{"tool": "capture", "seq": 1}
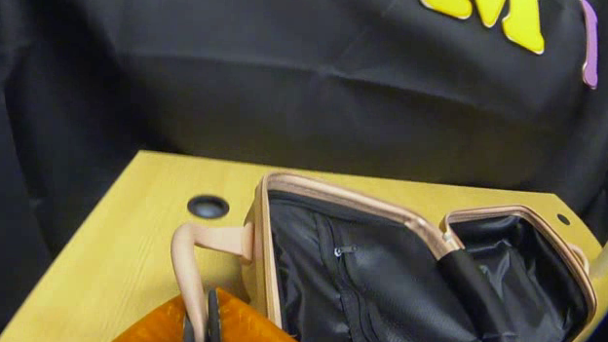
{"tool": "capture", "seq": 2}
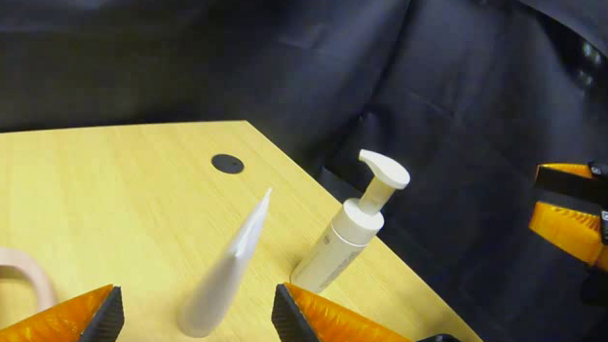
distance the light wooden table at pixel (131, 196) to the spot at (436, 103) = 68.5 cm.
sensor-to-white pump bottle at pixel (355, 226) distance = 27.0 cm.
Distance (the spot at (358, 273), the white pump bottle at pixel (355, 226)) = 16.5 cm.
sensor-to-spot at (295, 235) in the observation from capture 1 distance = 23.7 cm.
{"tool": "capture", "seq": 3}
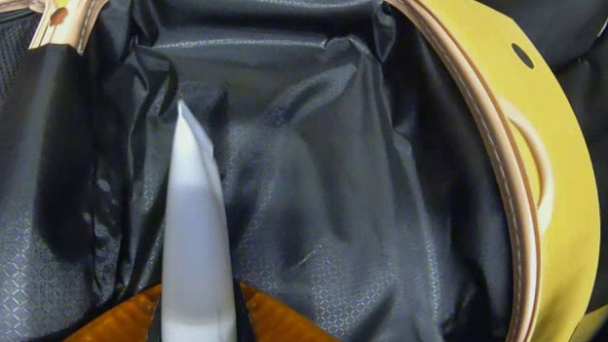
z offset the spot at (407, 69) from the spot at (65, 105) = 11.1 cm.
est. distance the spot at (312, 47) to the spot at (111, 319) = 22.3 cm.
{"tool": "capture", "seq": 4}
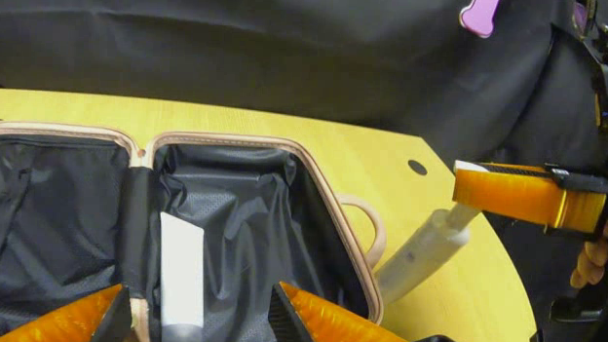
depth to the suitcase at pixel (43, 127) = 26.0 cm.
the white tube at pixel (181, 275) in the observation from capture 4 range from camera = 25.5 cm.
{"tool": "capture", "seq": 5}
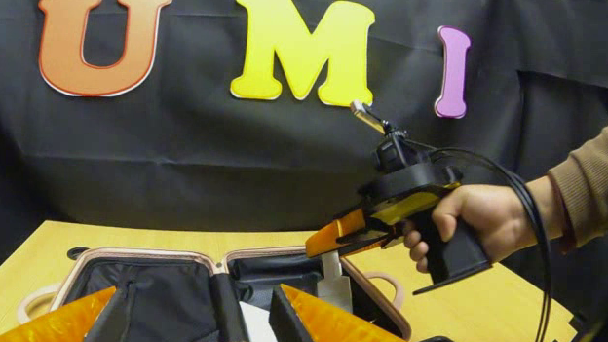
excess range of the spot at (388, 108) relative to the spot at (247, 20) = 15.2 cm.
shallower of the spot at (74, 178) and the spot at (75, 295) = The spot at (75, 295).
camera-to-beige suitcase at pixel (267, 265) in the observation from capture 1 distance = 16.7 cm.
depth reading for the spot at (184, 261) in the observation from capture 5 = 42.4 cm.
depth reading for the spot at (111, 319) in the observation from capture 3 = 8.9 cm.
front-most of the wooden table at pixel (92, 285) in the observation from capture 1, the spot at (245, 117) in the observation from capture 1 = The wooden table at pixel (92, 285) in the observation from capture 1.
